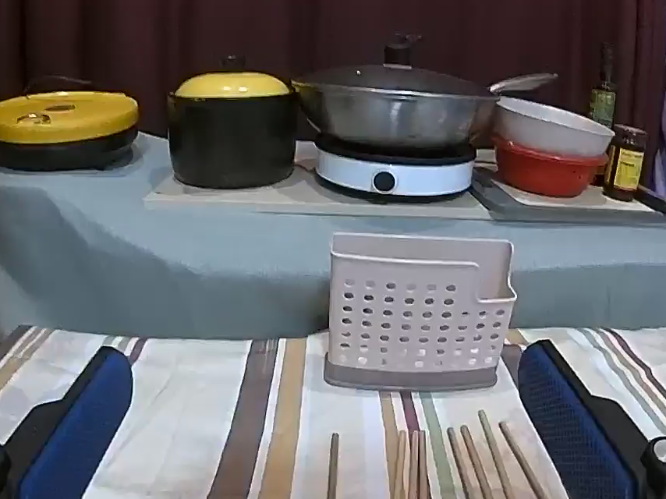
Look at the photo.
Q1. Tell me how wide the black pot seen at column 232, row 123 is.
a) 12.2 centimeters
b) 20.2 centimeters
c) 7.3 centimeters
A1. b)

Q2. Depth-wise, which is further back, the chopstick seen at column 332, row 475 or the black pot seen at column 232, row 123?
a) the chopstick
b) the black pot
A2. b)

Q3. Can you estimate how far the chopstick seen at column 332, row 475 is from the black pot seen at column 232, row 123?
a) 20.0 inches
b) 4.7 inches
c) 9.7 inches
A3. a)

